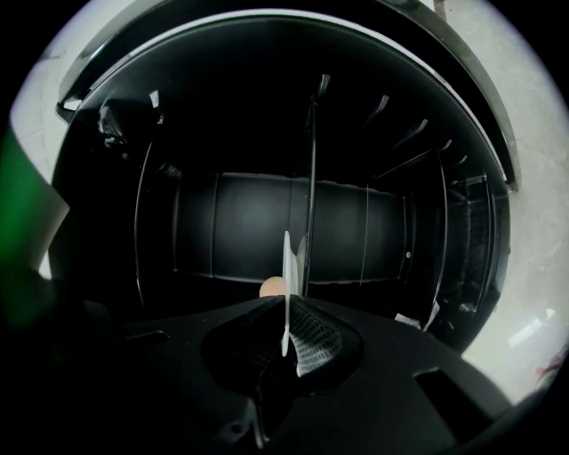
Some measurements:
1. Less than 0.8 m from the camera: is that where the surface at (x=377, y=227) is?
yes
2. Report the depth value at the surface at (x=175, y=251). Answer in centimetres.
31.5 cm
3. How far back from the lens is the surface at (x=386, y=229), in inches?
13.8 in
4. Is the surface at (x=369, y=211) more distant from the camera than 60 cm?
no
